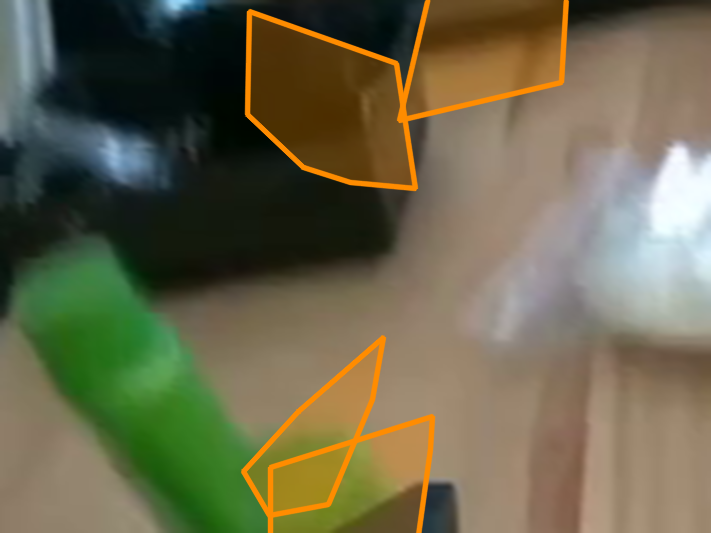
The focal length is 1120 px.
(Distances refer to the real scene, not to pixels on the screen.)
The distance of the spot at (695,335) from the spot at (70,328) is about 0.152 m.
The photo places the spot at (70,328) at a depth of 0.248 m.
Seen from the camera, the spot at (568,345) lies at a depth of 0.325 m.
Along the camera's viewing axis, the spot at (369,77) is 0.430 m out.
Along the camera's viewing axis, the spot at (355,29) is 0.427 m out.
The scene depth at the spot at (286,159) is 0.365 m.
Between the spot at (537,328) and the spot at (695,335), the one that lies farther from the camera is the spot at (537,328).
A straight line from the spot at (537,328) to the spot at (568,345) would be 0.015 m long.
